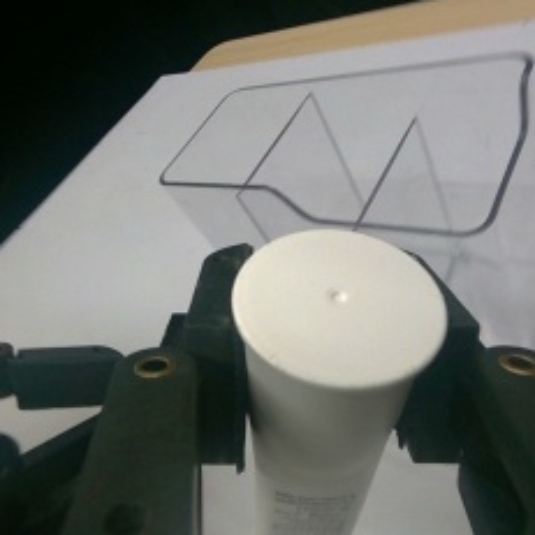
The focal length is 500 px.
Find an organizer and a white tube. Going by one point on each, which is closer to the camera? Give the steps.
Organizer: pixel (378, 172), depth ≈ 21.6 cm
White tube: pixel (339, 362), depth ≈ 6.8 cm
Comparison: 6.8 < 21.6
Closer to the camera: white tube
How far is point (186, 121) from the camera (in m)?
0.490
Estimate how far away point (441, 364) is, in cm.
7.8
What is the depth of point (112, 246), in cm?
39.9
